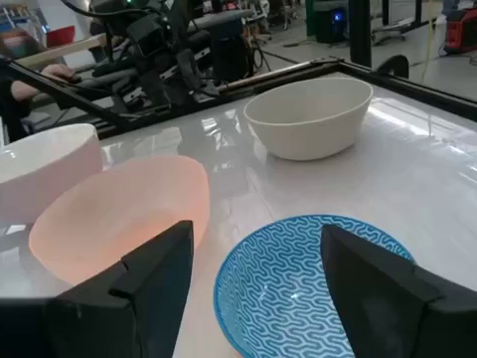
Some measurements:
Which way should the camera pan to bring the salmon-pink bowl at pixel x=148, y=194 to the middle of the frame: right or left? Left
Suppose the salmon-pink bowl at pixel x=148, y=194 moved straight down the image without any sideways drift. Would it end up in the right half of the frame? No
